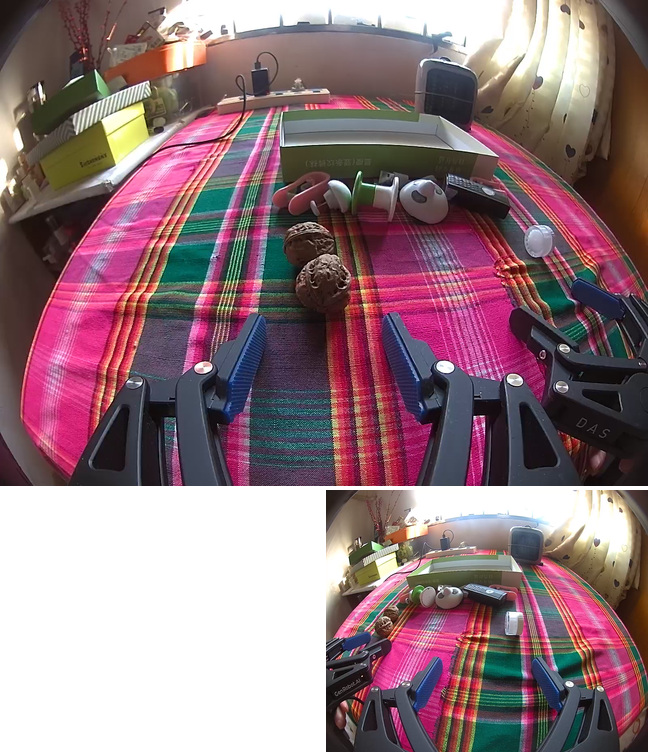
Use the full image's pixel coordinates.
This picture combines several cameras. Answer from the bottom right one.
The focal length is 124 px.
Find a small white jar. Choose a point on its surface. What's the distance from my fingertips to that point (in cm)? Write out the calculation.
Where the fingertips would meet: at (486, 659), depth ≈ 12.9 cm
Small white jar: at (514, 623), depth ≈ 13.1 cm
Forward = object depth - fingertip depth = 13.1 - 12.9 = 0.2 cm
Right of the fingertips ≈ 2.9 cm
Down from the fingertips ≈ -3.9 cm
Total distance = sqrt(forward^2 + right^2 + down^2) = sqrt(0.2^2 + 2.9^2 + (-3.9)^2) = 4.9 cm
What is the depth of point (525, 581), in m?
0.260
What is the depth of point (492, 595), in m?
0.172
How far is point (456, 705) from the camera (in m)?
0.087
